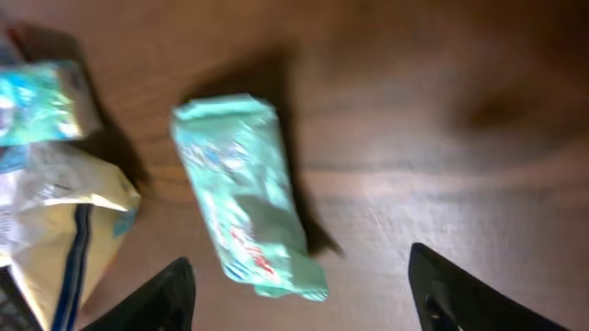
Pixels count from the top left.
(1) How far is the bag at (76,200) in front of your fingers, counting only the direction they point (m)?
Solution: 0.099
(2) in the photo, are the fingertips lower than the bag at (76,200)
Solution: yes
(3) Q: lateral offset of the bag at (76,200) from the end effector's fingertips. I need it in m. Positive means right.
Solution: -0.146
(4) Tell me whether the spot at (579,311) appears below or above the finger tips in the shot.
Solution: below
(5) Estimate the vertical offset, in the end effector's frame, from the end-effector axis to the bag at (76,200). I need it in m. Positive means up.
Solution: -0.034
